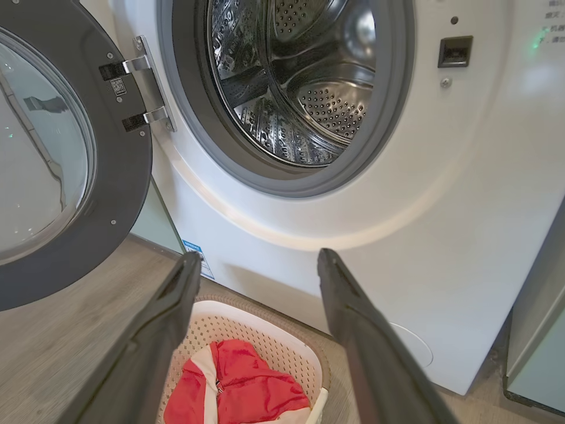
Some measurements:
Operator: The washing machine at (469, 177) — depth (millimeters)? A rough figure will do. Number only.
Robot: 268
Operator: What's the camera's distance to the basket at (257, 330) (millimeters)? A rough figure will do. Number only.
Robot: 490
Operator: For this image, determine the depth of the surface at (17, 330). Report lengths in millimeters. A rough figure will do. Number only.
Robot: 701
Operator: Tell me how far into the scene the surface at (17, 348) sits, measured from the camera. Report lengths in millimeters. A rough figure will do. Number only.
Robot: 650
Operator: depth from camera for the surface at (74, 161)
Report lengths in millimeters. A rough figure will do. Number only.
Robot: 387
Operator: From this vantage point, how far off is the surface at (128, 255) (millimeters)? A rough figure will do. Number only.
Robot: 906
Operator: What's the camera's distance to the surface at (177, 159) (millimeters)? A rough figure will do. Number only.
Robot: 513
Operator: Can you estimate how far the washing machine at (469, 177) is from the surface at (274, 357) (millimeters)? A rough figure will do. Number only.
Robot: 404
